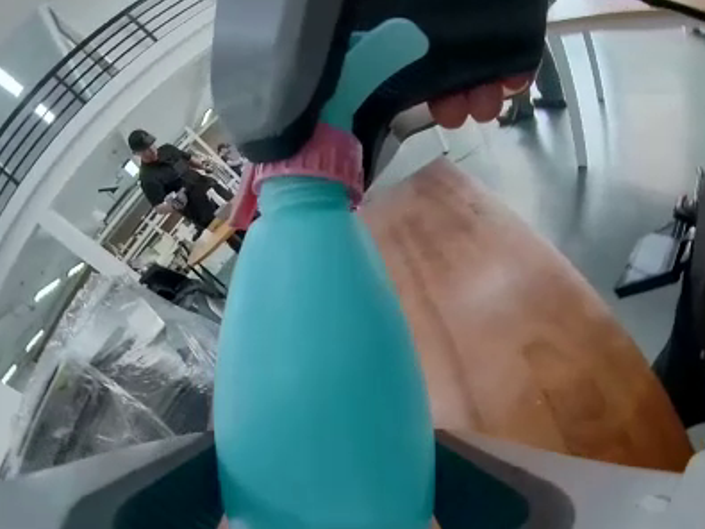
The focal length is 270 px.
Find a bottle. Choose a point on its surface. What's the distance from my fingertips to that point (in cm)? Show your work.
Where the fingertips would meet: at (346, 424), depth ≈ 11.0 cm
Bottle: at (322, 422), depth ≈ 5.4 cm
Forward = object depth - fingertip depth = 5.4 - 11.0 = -5.6 cm
Right of the fingertips ≈ -0.9 cm
Down from the fingertips ≈ -2.8 cm
Total distance = √(forward² + right² + down²) = √((-5.6)² + (-0.9)² + (-2.8)²) = 6.3 cm
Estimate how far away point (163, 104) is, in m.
2.965
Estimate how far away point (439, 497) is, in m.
0.066
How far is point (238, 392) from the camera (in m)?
0.060
